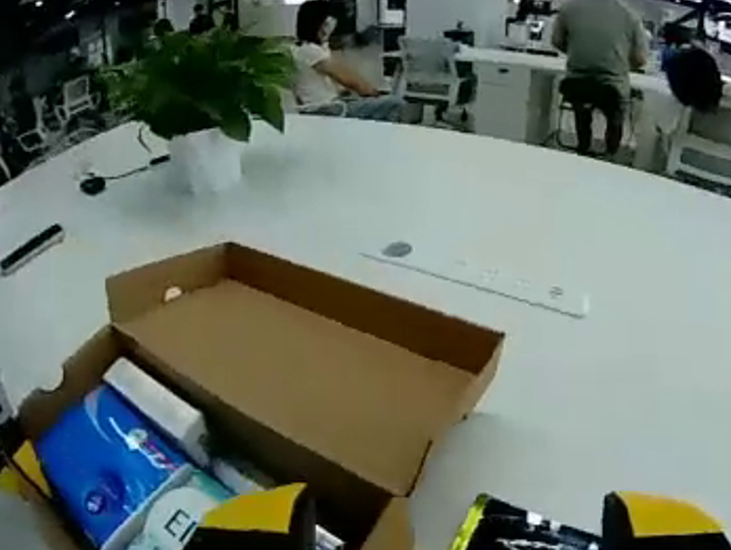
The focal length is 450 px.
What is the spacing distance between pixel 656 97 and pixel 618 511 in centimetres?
306.8

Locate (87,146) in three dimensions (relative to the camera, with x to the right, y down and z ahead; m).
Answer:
(-1.038, -0.471, 1.351)

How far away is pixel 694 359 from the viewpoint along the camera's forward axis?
1.185 ft

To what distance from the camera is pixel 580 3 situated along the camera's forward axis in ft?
6.614

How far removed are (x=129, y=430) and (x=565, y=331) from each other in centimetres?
40.8

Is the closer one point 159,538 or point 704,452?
point 159,538

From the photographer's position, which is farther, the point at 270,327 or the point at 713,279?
the point at 713,279

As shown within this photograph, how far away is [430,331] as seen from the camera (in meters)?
0.342

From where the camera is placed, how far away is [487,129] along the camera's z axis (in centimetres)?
316.4

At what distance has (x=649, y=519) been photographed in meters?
0.071

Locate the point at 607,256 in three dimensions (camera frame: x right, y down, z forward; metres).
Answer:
(0.325, -0.029, 0.537)

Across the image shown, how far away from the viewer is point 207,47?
2.141 feet

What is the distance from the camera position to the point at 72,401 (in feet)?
0.990

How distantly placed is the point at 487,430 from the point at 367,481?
0.152 m

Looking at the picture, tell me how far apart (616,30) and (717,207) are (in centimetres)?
190.9

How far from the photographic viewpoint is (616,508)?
0.268 ft

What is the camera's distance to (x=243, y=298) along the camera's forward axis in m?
0.413

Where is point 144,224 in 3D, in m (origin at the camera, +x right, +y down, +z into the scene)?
(-0.391, -0.091, 0.709)

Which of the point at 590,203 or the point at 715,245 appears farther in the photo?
the point at 590,203

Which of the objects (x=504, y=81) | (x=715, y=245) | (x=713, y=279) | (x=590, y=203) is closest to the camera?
(x=713, y=279)

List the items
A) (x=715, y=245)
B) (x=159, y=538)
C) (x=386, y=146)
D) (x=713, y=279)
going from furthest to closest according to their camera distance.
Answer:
1. (x=386, y=146)
2. (x=715, y=245)
3. (x=713, y=279)
4. (x=159, y=538)

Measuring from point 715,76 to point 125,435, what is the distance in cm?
223.8

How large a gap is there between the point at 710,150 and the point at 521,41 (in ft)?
13.211
